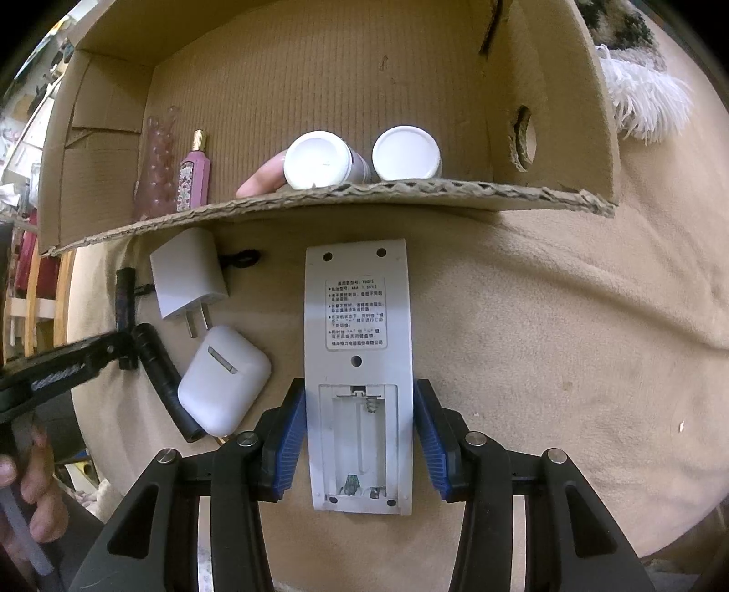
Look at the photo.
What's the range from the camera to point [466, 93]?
3.9 inches
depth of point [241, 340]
4.7 inches
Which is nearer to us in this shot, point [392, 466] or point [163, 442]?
point [392, 466]
